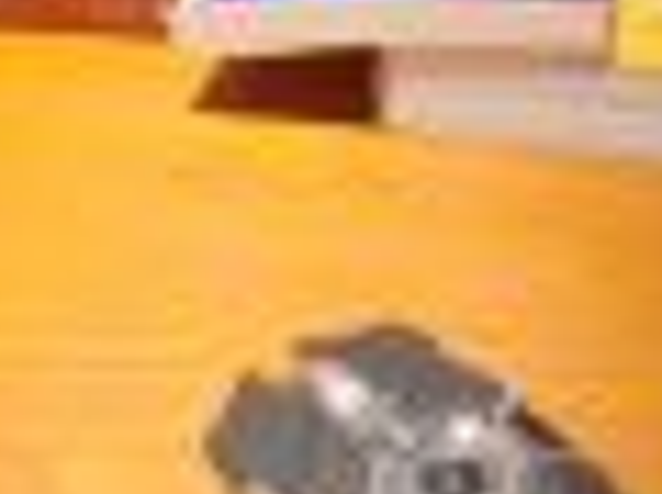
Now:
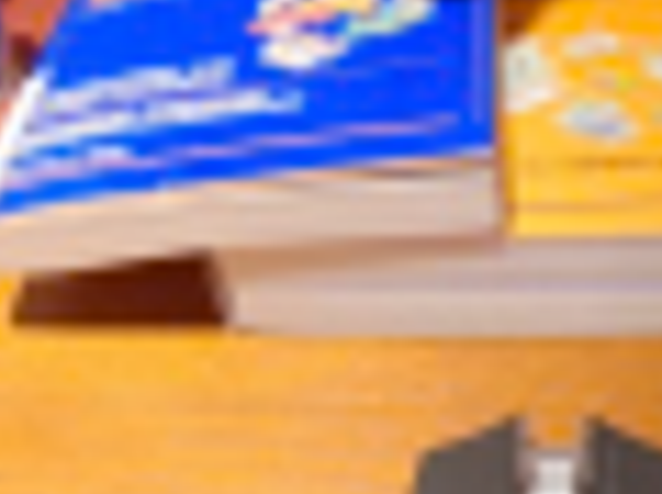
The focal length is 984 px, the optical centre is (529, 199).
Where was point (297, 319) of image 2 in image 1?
[435, 120]
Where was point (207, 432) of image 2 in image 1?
[351, 190]
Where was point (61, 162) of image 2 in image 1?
out of view
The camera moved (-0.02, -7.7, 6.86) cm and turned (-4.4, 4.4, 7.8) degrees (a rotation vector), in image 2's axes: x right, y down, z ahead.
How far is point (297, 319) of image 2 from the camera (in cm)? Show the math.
In image 1: (435, 120)
Lens distortion: small
With the camera's turn undone = (435, 120) rotated by (4.4, -4.4, -7.8) degrees = (342, 61)
Parallax in y = 61 - 319 = -258 px
Pixels from centre = 61 - 199 = -138 px
Depth = (focal length · move down - pixels from centre · move ahead) / parallax = (984 · (-7.7) - (-138) · 6.86) / (-258) = (-7576.8 - (-946.68)) / (-258) = -6630.12 / (-258) = 25.7 cm
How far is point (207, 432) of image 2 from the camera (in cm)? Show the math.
In image 1: (351, 190)
Lens distortion: too large to triangulate
Depth ≈ 23.8 cm
